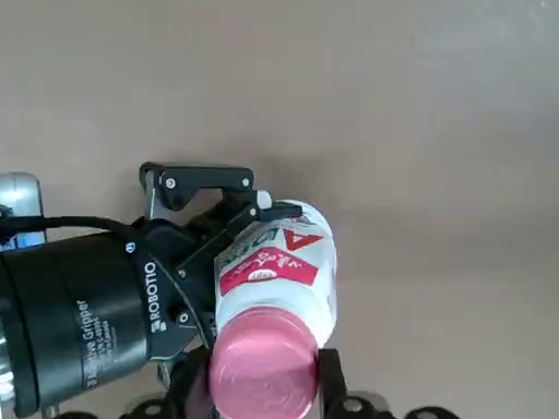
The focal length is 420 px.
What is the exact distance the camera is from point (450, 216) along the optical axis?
1.082ft

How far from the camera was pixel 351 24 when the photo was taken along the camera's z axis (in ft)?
1.017

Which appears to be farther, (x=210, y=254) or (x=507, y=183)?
(x=507, y=183)

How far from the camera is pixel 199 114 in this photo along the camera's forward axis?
1.079ft

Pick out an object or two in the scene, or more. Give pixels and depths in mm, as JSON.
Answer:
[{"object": "pink cap", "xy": [263, 378], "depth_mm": 140}]

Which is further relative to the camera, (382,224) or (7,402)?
(382,224)

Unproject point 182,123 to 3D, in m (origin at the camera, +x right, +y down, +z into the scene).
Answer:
(-0.075, -0.066, 0.331)

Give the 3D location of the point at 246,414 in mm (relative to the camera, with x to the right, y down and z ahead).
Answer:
(-11, 69, 141)

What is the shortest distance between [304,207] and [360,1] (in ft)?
0.511

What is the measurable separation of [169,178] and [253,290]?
3.13 inches

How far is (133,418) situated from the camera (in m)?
0.104

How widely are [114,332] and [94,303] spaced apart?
0.015 m

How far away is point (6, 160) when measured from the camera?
1.137 feet

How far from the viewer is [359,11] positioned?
30.8 cm

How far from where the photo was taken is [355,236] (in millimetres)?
338

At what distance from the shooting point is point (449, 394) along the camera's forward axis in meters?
0.358

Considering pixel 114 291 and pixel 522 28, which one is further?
pixel 522 28

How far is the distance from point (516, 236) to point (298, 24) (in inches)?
9.28
